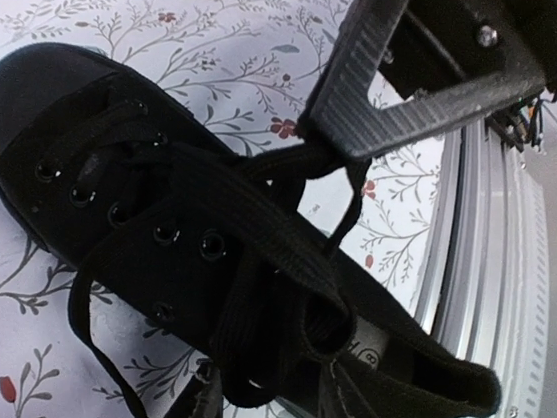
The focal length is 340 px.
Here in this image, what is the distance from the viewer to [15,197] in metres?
0.098

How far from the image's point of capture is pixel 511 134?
13.54 inches

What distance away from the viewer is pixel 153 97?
0.449 ft

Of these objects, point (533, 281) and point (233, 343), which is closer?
point (233, 343)

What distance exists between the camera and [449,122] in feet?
0.255

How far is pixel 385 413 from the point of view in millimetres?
94

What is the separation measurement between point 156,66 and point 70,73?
0.275 ft

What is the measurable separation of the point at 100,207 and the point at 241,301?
5.5cm

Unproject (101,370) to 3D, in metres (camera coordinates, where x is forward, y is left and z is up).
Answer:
(0.114, 0.071, -0.065)

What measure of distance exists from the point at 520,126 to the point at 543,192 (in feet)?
0.309

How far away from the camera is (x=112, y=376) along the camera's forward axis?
4.49 inches

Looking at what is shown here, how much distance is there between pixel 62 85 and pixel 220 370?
0.119m

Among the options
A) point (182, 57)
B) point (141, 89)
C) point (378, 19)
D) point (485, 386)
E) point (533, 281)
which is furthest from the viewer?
point (533, 281)

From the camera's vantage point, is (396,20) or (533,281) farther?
(533,281)

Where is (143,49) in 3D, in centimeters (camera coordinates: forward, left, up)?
(19.2, 8.7, 10.3)

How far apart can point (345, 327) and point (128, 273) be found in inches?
2.68

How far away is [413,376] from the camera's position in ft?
0.386

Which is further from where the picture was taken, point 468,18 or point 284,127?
point 284,127

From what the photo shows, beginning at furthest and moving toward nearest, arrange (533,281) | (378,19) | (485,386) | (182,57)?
(533,281), (182,57), (485,386), (378,19)

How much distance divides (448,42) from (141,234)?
115 millimetres

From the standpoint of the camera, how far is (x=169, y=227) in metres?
0.101

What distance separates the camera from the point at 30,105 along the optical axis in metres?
0.101

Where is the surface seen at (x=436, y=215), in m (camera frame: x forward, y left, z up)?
(0.230, -0.115, -0.005)
